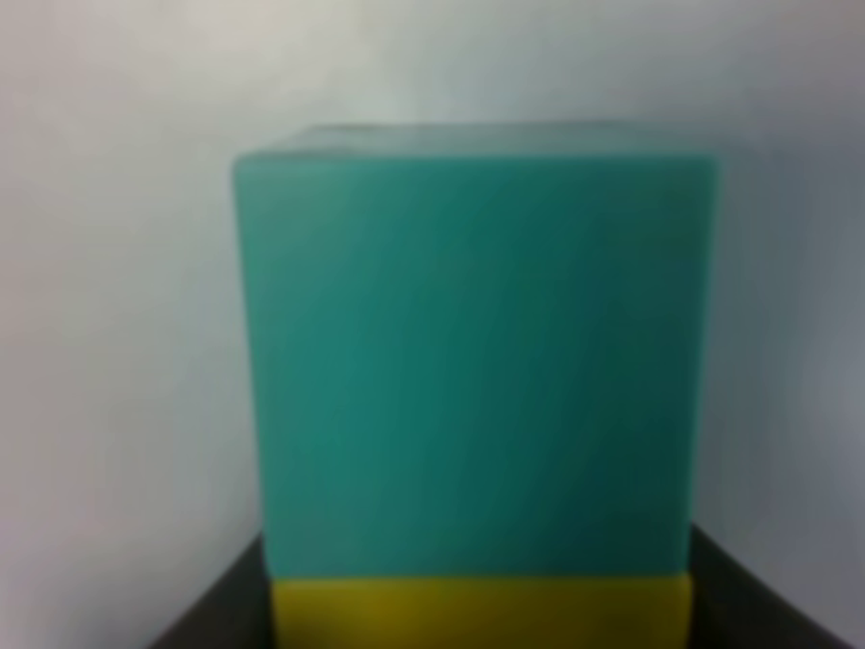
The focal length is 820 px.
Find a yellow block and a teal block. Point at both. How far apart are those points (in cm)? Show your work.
Yellow block: at (480, 613), depth ≈ 9.2 cm
Teal block: at (473, 352), depth ≈ 8.1 cm
Difference across the image ≈ 2.9 cm
Depth difference = 9.2 - 8.1 = 1.1 cm
Total distance = √(difference across the image² + depth difference²) = √(2.9² + 1.1²) = 3.1 cm
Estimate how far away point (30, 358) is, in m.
0.110
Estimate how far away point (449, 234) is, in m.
0.077
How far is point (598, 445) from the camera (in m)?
0.086
